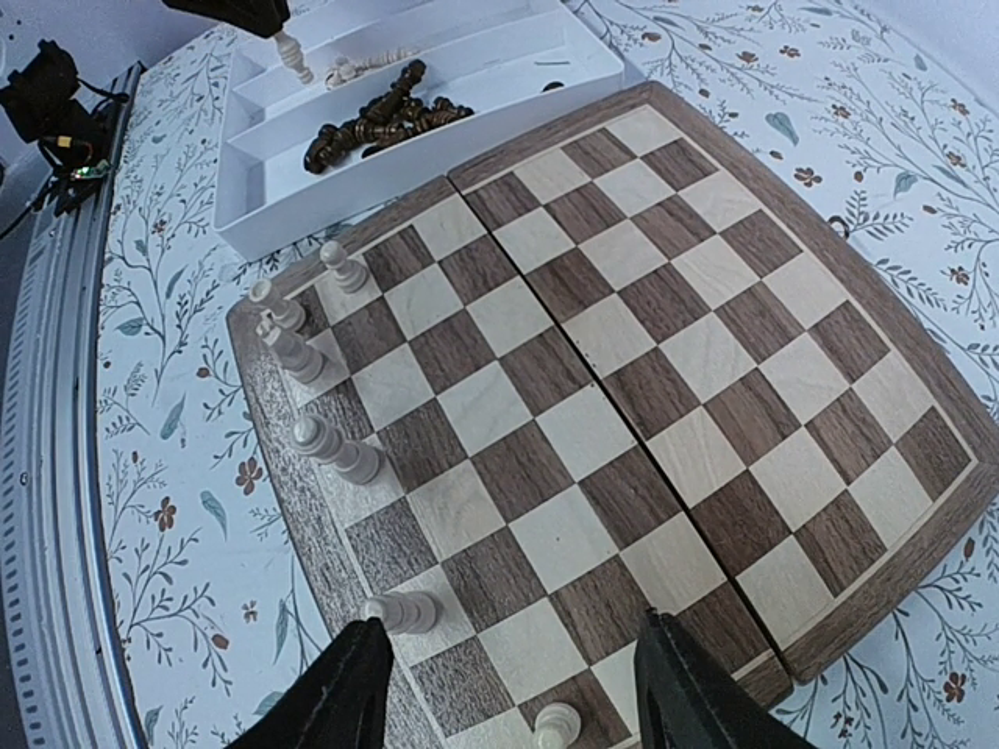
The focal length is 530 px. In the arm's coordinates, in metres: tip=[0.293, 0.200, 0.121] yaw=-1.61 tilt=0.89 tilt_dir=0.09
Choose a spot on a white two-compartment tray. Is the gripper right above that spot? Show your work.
White two-compartment tray: pixel (490, 58)
Spot straight below the gripper: (551, 623)
Offset right in the image ≈ -0.020 m
Offset up in the image ≈ 0.356 m
Image right, in the arm's axes = (cos(yaw), sin(yaw)) = (cos(-1.61), sin(-1.61)) = (-0.039, -0.999)
Image up, in the arm's axes = (-sin(yaw), cos(yaw)) = (0.999, -0.039)
Move = offset right × image right + offset up × image up = -0.020 × (-0.039, -0.999) + 0.356 × (0.999, -0.039) = (0.356, 0.006) m
Target = tip + move = (0.293, 0.200) + (0.356, 0.006) = (0.649, 0.206) m
Length of the move = √(0.356² + 0.006²) = 0.356 m
Lined up (within 0.02 m)? 0.356 ≥ 0.02, so no
